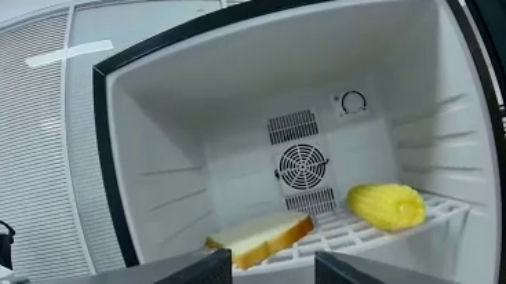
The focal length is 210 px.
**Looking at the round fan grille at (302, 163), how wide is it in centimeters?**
8.1 cm

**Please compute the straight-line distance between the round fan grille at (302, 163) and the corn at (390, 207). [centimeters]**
19.4 cm

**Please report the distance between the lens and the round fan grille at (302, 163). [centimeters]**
36.1 cm

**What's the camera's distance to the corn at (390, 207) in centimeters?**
17.9 cm

